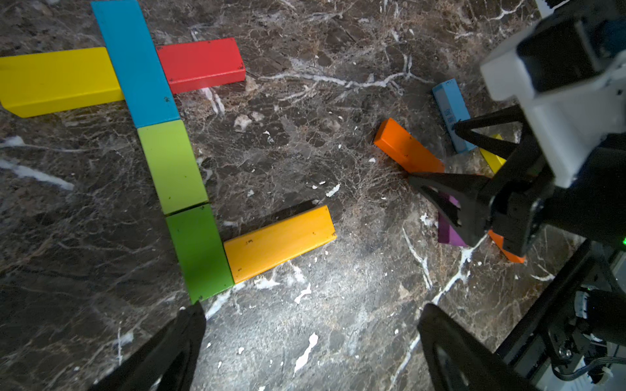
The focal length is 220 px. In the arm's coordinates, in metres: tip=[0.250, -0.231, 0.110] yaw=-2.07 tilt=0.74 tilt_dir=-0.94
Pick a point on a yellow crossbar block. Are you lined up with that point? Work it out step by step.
Yellow crossbar block: pixel (272, 245)
Spot straight below the gripper: (266, 275)
Offset right in the picture ~ 0.001 m
Offset up in the picture ~ 0.023 m
Picture right, in the arm's axes = (cos(yaw), sin(yaw)) = (cos(-2.07), sin(-2.07)) = (-0.479, -0.878)
Picture up, in the arm's axes = (-sin(yaw), cos(yaw)) = (0.878, -0.479)
Move = offset right * picture right + offset up * picture up = 0.001 * (-0.479, -0.878) + 0.023 * (0.878, -0.479) = (0.020, -0.012) m
New position = tip + move = (0.250, -0.231) + (0.020, -0.012) = (0.270, -0.243) m
Distance to move = sqrt(0.020**2 + (-0.012)**2) = 0.023 m
Lined up (within 0.02 m)? 0.023 >= 0.02, so no
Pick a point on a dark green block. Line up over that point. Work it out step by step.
Dark green block: pixel (199, 247)
Spot straight below the gripper: (266, 275)
Offset right in the picture ~ -0.051 m
Offset up in the picture ~ 0.023 m
Picture right, in the arm's axes = (cos(yaw), sin(yaw)) = (cos(-2.07), sin(-2.07)) = (-0.479, -0.878)
Picture up, in the arm's axes = (-sin(yaw), cos(yaw)) = (0.878, -0.479)
Move = offset right * picture right + offset up * picture up = -0.051 * (-0.479, -0.878) + 0.023 * (0.878, -0.479) = (0.045, 0.034) m
New position = tip + move = (0.250, -0.231) + (0.045, 0.034) = (0.295, -0.197) m
Distance to move = sqrt(0.045**2 + 0.034**2) = 0.056 m
Already lined up (within 0.02 m)? 0.056 >= 0.02, so no
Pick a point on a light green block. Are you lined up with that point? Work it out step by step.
Light green block: pixel (166, 144)
Spot straight below the gripper: (266, 275)
Offset right in the picture ~ -0.078 m
Offset up in the picture ~ 0.091 m
Picture right, in the arm's axes = (cos(yaw), sin(yaw)) = (cos(-2.07), sin(-2.07)) = (-0.479, -0.878)
Picture up, in the arm's axes = (-sin(yaw), cos(yaw)) = (0.878, -0.479)
Move = offset right * picture right + offset up * picture up = -0.078 * (-0.479, -0.878) + 0.091 * (0.878, -0.479) = (0.117, 0.025) m
New position = tip + move = (0.250, -0.231) + (0.117, 0.025) = (0.367, -0.206) m
Distance to move = sqrt(0.117**2 + 0.025**2) = 0.120 m
Lined up (within 0.02 m)? 0.120 >= 0.02, so no
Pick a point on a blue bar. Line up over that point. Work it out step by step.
Blue bar: pixel (129, 44)
Spot straight below the gripper: (266, 275)
Offset right in the picture ~ -0.108 m
Offset up in the picture ~ 0.158 m
Picture right, in the arm's axes = (cos(yaw), sin(yaw)) = (cos(-2.07), sin(-2.07)) = (-0.479, -0.878)
Picture up, in the arm's axes = (-sin(yaw), cos(yaw)) = (0.878, -0.479)
Move = offset right * picture right + offset up * picture up = -0.108 * (-0.479, -0.878) + 0.158 * (0.878, -0.479) = (0.190, 0.019) m
New position = tip + move = (0.250, -0.231) + (0.190, 0.019) = (0.440, -0.212) m
Distance to move = sqrt(0.190**2 + 0.019**2) = 0.191 m
Already lined up (within 0.02 m)? 0.191 >= 0.02, so no
